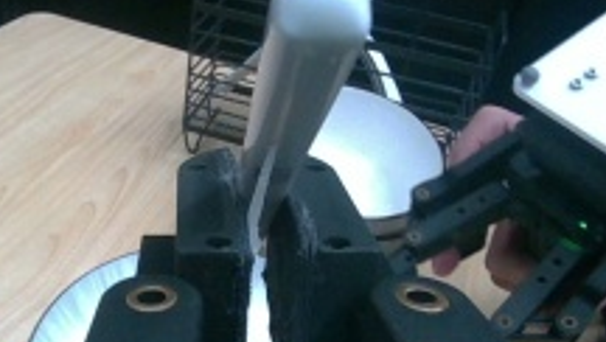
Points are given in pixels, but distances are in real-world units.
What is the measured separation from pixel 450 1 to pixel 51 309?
1214 millimetres

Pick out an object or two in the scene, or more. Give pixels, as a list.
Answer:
- stick (307, 43)

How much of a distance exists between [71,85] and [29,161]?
0.417ft

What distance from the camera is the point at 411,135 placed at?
402 millimetres

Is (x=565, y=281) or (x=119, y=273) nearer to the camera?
(x=565, y=281)

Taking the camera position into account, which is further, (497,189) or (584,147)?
(497,189)

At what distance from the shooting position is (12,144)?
0.461 m

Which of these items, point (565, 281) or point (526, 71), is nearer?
point (526, 71)

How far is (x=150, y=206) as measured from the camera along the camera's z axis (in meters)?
0.434

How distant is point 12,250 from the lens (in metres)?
0.369

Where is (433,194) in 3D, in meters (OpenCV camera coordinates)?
(0.057, 0.011, 0.290)

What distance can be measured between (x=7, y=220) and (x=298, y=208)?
0.362 m

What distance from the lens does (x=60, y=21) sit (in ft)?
2.183

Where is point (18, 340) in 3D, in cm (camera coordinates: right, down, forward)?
(-15.8, 9.5, 31.7)

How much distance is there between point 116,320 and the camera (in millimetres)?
65

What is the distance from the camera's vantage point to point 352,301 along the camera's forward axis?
8.1 cm

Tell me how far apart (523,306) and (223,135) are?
0.903ft

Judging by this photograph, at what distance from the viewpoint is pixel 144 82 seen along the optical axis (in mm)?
583
